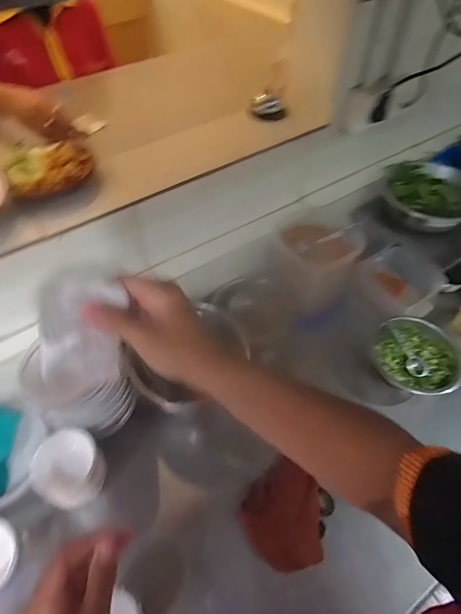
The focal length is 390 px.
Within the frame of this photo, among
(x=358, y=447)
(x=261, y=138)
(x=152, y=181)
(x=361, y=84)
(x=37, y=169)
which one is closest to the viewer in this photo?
(x=358, y=447)

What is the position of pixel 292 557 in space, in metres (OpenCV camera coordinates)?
(0.091, 0.374, 0.636)

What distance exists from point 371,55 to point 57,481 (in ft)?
2.972

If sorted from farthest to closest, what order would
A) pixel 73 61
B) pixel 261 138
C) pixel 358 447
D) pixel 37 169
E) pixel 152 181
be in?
pixel 73 61, pixel 152 181, pixel 261 138, pixel 37 169, pixel 358 447

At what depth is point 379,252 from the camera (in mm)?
893

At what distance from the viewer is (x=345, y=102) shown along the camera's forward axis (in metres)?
0.767

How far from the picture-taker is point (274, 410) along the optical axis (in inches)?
16.26

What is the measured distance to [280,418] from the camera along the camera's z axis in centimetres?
41.3

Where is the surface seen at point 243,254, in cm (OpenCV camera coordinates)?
(2.7, -11.6, 84.1)

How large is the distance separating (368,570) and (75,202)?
73.7cm

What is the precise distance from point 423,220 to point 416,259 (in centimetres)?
8.3

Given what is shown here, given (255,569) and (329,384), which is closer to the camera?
(255,569)

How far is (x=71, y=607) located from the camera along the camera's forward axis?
321mm

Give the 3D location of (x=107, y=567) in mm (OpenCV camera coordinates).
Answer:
(-103, 215, 342)

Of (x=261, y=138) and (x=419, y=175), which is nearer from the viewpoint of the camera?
(x=261, y=138)

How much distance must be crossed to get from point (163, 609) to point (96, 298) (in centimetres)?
50.2

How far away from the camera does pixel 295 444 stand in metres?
0.416

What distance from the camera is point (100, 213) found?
678 mm

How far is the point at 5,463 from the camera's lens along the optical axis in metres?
0.691

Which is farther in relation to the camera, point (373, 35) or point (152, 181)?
point (152, 181)

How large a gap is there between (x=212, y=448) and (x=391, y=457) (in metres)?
0.412

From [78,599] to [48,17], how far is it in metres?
1.137

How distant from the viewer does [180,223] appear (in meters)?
0.975
